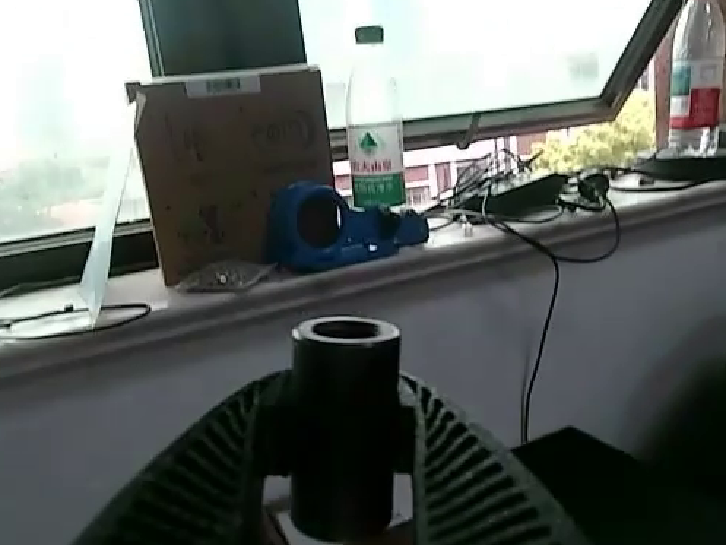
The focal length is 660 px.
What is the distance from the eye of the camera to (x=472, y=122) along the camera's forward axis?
90.0 centimetres

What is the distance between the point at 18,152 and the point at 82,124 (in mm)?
72

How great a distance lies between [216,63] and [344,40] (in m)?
0.18

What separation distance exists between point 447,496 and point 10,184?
739 millimetres

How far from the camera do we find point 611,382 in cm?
75.0

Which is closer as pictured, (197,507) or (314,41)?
(197,507)

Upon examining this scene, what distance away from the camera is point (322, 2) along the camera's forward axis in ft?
2.60

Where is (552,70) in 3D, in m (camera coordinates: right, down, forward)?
(0.271, -0.287, 0.956)

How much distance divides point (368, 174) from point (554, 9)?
1.480ft

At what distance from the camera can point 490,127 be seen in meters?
0.91

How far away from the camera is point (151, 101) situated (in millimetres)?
544

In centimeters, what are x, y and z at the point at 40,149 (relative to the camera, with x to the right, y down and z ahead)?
(-34.9, -13.3, 72.2)

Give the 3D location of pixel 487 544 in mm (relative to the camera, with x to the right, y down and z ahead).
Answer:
(17, 36, 88)

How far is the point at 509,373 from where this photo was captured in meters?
0.69

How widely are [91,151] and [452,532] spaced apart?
29.19 inches

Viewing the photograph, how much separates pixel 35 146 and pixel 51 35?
0.12m

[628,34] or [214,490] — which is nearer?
[214,490]

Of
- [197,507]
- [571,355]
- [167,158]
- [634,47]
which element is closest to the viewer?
[197,507]

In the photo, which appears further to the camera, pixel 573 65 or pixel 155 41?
pixel 573 65

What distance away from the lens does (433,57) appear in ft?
2.84

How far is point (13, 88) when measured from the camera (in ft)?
2.31

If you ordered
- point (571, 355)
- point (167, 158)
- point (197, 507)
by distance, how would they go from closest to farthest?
point (197, 507), point (167, 158), point (571, 355)

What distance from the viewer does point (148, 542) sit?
8.8 cm
